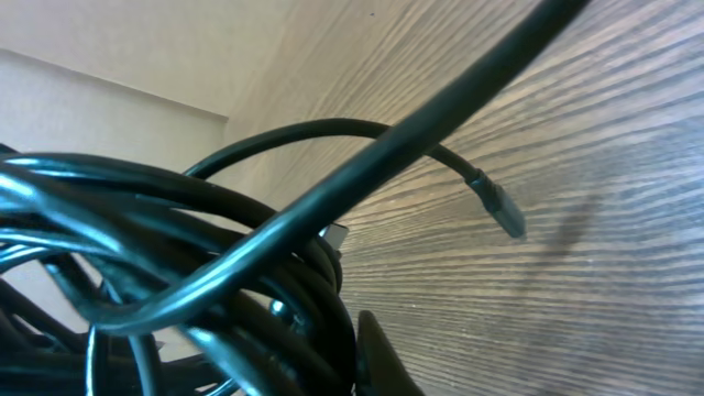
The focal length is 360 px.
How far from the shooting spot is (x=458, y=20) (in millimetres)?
238

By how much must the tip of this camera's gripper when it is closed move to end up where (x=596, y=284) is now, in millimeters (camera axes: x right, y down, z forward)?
(99, 0, 47)

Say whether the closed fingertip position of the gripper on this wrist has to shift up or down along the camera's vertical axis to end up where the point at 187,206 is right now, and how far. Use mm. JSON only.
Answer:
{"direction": "up", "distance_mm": 33}

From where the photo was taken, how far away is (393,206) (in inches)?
10.45

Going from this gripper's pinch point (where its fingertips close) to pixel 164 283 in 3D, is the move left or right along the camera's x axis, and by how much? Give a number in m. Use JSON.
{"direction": "left", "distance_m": 0.037}

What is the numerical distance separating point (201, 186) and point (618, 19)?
180mm

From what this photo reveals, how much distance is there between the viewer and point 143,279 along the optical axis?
0.072m

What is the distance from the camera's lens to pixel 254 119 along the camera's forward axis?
0.695 m

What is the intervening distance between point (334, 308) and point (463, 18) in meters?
0.223

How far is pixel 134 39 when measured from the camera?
721 millimetres

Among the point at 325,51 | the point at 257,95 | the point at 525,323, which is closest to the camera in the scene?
the point at 525,323

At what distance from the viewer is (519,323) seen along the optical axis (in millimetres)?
166

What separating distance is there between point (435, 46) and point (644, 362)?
0.215 meters

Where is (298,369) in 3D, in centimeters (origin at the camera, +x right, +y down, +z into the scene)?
(-0.9, 3.1, 6.5)

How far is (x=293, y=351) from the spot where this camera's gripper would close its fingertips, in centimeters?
3.0

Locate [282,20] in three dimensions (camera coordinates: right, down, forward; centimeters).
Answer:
(-12.2, -32.0, 64.7)

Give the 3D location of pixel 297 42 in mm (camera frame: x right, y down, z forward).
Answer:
(-78, -235, 543)

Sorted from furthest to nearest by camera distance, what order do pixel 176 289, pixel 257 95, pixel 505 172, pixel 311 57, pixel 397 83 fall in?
pixel 257 95 → pixel 311 57 → pixel 397 83 → pixel 505 172 → pixel 176 289

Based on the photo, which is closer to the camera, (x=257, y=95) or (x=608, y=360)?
(x=608, y=360)

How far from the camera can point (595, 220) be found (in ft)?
0.479

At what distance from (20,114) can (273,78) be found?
64.3 centimetres

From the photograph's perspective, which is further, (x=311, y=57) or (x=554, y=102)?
(x=311, y=57)

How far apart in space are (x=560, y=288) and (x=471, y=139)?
0.312 feet

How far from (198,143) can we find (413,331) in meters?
0.936

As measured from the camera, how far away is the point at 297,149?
0.461 m

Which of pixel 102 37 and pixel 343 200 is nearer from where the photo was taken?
pixel 343 200

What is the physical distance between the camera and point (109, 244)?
68mm
